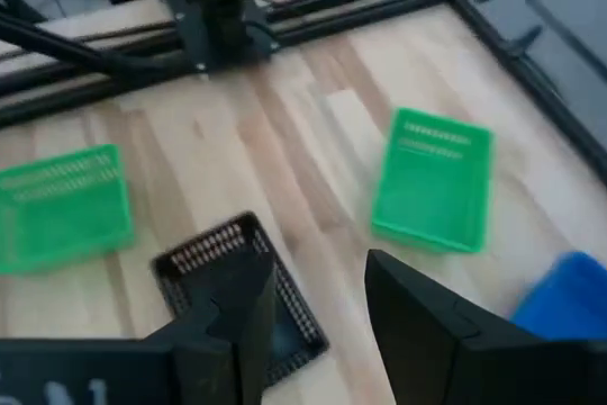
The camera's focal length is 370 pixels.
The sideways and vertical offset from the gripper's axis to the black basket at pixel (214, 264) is 90 mm left and 150 mm down.
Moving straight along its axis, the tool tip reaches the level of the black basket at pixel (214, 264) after 261 mm.
